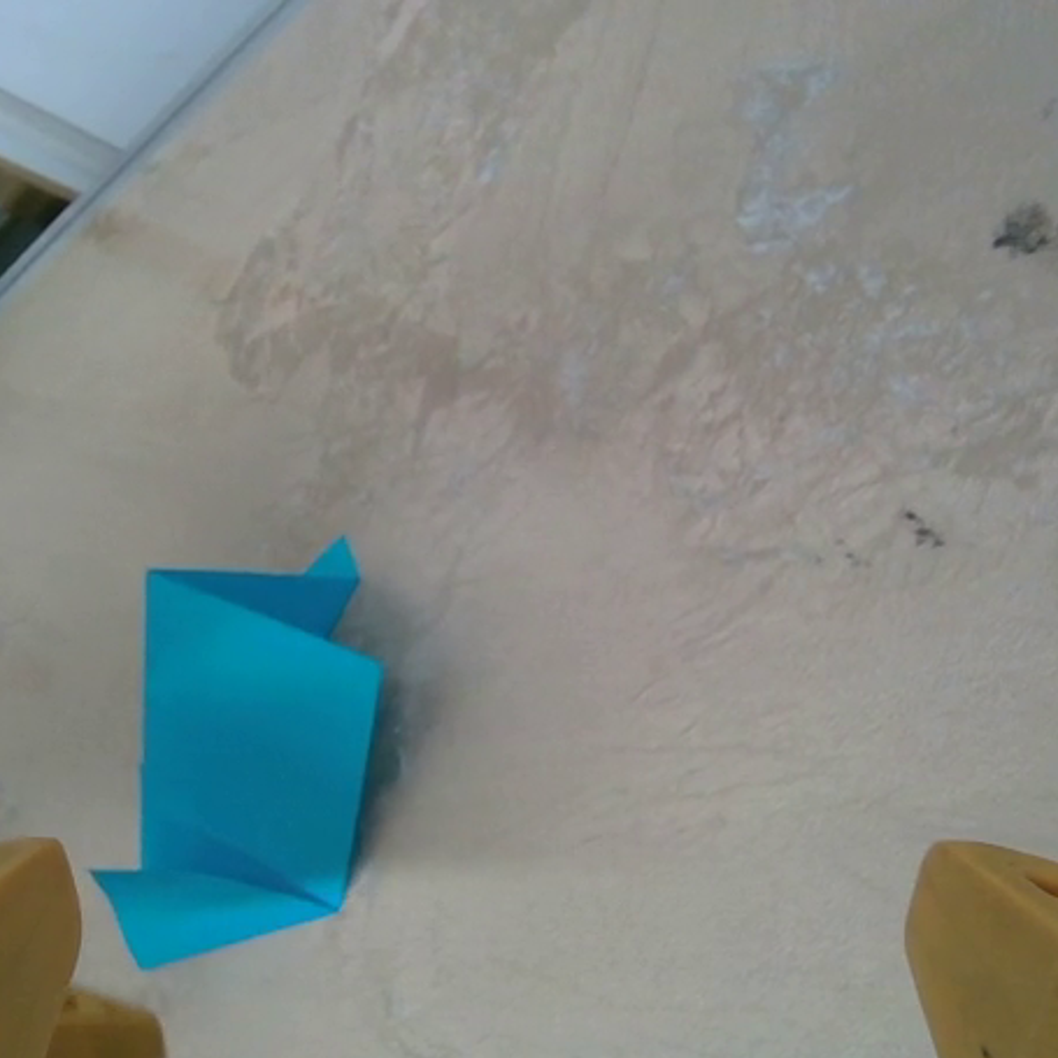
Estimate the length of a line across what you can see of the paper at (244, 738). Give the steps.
Actual span ≈ 13.1 cm
Edges: (208, 950), (273, 574)
Apparent span = √((273 - 208)² + (950 - 574)²) = 382 px
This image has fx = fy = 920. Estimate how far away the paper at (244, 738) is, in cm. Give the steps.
Distance = focal length · actual span / apparent span = 920 · 13.1 / 382 = 31.5 cm
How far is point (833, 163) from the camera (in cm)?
24.4
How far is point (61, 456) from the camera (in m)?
0.548
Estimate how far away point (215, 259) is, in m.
0.461
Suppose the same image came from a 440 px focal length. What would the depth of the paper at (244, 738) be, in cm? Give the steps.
Distance = focal length · actual span / apparent span = 440 · 13.1 / 382 = 15.1 cm
